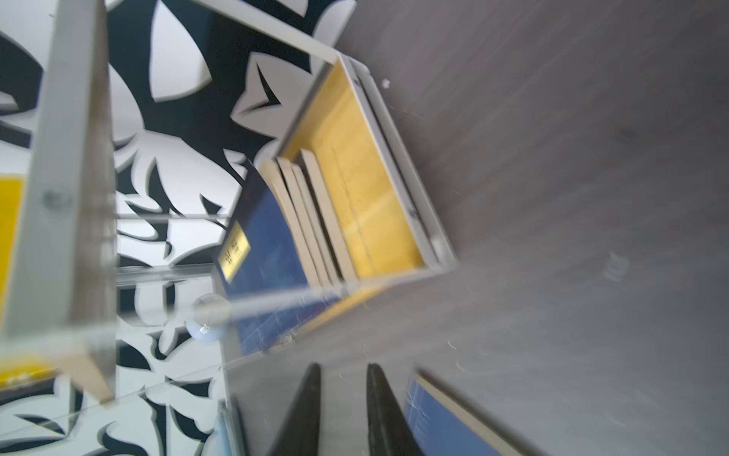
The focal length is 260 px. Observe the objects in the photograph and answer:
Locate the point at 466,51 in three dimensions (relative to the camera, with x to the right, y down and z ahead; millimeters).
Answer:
(86, -123, 187)

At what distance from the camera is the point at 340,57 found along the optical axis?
0.242m

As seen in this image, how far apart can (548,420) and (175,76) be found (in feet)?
1.586

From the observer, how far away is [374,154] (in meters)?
0.206

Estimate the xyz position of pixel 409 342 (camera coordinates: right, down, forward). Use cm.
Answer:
(5.3, 9.2, 22.5)

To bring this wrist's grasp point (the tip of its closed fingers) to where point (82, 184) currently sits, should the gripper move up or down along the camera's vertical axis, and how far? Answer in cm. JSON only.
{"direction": "up", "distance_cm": 6.6}

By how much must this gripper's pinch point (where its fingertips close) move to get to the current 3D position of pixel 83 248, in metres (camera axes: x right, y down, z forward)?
(-0.100, -0.044, 0.003)

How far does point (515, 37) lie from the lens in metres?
0.163

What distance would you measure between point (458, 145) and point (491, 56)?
5.7 cm

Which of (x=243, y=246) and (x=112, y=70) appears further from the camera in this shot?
(x=112, y=70)

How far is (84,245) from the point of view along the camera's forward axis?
9.8 cm

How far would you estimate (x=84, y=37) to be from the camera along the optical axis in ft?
0.371

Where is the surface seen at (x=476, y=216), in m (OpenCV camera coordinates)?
(0.090, -0.009, 0.180)

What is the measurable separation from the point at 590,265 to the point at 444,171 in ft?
0.335

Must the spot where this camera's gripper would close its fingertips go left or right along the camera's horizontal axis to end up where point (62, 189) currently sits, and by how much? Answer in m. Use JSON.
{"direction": "left", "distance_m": 0.097}

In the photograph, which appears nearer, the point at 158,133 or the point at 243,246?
the point at 243,246

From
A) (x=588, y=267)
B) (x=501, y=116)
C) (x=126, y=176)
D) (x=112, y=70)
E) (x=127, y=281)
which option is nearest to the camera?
(x=588, y=267)

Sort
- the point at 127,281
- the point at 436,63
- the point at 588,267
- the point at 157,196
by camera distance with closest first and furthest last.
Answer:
1. the point at 588,267
2. the point at 436,63
3. the point at 157,196
4. the point at 127,281

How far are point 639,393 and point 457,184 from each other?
0.138 meters

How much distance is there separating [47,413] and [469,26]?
3.031ft

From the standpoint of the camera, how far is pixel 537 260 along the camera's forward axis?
15.3cm

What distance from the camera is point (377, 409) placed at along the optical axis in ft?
0.238

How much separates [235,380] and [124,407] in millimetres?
260

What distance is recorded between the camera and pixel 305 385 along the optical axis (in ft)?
0.268

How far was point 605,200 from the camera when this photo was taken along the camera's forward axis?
13.2 centimetres

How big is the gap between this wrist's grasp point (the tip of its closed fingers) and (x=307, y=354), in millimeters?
286

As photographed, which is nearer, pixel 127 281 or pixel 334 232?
pixel 334 232
